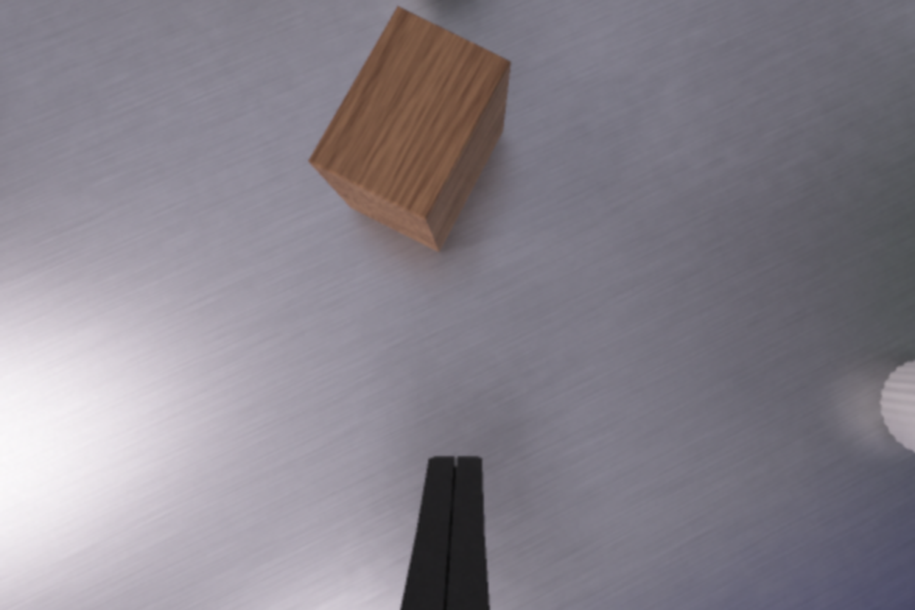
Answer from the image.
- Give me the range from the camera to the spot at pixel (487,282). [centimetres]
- 22.7 centimetres
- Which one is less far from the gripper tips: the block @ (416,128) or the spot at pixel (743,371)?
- the block @ (416,128)
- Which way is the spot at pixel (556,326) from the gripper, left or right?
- right
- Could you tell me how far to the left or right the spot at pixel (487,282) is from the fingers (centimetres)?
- 0.6 centimetres to the right
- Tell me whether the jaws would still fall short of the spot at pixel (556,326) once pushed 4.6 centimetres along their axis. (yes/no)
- yes
